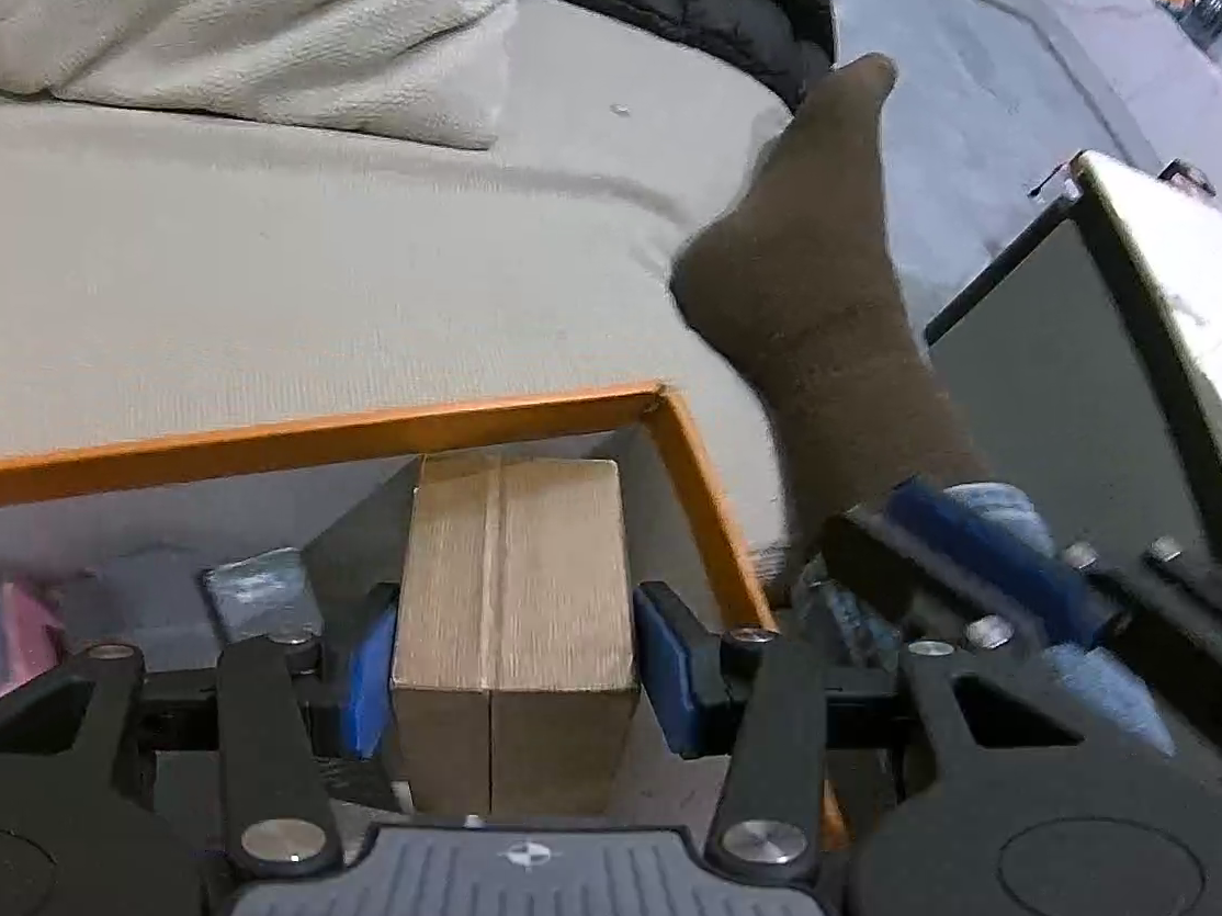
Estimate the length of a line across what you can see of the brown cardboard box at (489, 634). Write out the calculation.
Physical size ≈ 3.7 cm
Edge pixels: (397, 634), (631, 634)
Apparent size = 631 - 397 = 234 px
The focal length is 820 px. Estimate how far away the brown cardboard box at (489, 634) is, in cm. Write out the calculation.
Depth = focal length × physical size / apparent size = 820 × 3.7 / 234 = 13.0 cm
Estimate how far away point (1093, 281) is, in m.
0.588
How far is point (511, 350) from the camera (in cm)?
30.4
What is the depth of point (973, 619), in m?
0.126
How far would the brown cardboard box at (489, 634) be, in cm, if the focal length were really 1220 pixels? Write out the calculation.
Depth = focal length × physical size / apparent size = 1220 × 3.7 / 234 = 19.3 cm
